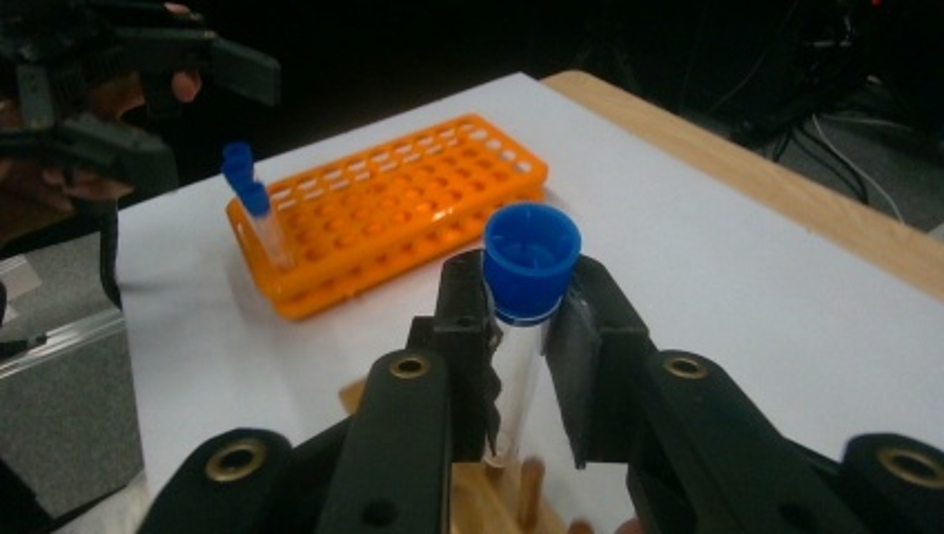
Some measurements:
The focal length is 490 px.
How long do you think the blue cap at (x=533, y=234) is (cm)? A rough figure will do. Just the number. 2
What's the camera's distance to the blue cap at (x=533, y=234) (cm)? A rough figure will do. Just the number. 8
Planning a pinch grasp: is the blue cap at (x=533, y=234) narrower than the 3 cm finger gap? Yes.
